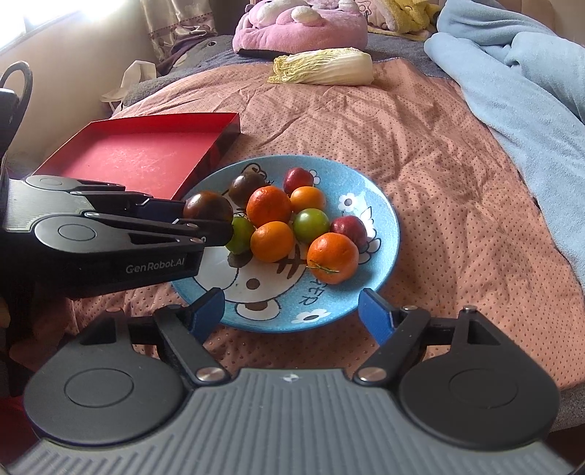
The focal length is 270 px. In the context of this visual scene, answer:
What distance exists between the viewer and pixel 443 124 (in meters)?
0.370

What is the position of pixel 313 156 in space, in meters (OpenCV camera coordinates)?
(0.027, -0.086, 0.321)

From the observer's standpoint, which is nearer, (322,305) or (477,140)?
(322,305)

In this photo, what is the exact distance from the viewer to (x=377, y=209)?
243mm

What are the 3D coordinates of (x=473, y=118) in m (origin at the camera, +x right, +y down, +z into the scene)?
(0.309, -0.188, 0.362)

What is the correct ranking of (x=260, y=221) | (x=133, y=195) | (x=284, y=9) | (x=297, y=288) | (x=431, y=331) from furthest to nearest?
(x=284, y=9), (x=260, y=221), (x=297, y=288), (x=133, y=195), (x=431, y=331)

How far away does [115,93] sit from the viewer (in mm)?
1110

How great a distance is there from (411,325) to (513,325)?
16.7cm

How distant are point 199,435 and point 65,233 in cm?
9.9

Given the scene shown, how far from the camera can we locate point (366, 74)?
1.420ft

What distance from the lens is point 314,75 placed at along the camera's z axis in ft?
1.504

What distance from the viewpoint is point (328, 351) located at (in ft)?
0.557

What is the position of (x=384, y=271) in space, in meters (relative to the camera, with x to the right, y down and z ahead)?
(0.067, 0.031, 0.187)

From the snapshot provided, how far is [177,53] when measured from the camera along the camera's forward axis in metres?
1.155

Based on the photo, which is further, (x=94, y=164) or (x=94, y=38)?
(x=94, y=38)

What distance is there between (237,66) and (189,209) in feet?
1.749

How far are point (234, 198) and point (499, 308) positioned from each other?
266 mm

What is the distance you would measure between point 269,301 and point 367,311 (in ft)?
0.333

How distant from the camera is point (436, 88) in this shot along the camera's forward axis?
16.45 inches

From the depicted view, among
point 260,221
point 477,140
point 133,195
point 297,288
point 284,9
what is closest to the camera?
point 133,195

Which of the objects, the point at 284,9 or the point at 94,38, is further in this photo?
the point at 94,38

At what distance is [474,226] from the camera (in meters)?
0.221

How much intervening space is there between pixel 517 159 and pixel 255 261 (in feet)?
1.158
